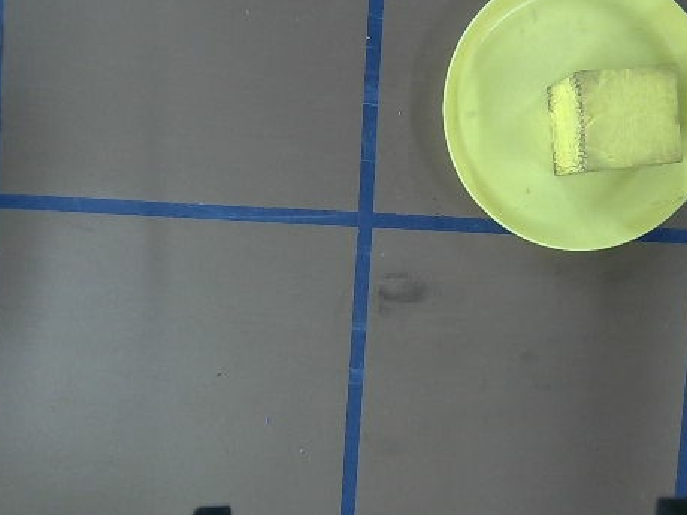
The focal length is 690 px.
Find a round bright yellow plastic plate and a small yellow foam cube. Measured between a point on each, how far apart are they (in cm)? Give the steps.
Round bright yellow plastic plate: at (504, 155), depth ≈ 46.5 cm
Small yellow foam cube: at (619, 121), depth ≈ 40.9 cm
Gap in the image plane ≈ 6.0 cm
Depth gap = 46.5 - 40.9 = 5.6 cm
Distance = √(gap in the image plane² + depth gap²) = √(6.0² + 5.6²) = 8.2 cm
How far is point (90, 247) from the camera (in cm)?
45.4
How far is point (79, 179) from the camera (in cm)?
45.0
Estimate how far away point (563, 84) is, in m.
0.429
